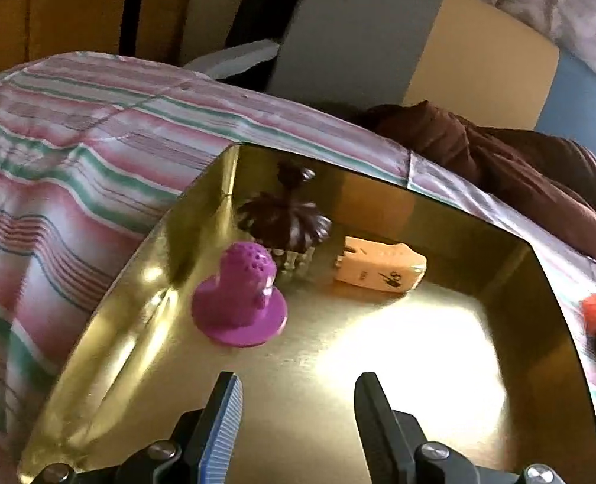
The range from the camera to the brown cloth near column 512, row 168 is 48.4 centimetres.
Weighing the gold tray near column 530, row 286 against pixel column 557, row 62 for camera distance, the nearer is the gold tray near column 530, row 286.
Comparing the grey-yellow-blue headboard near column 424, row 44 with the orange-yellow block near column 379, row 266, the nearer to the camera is the orange-yellow block.
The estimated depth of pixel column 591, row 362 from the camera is 27.7 centimetres.
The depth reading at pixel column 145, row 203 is 27.8 centimetres.
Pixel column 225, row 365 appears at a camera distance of 18.7 centimetres.
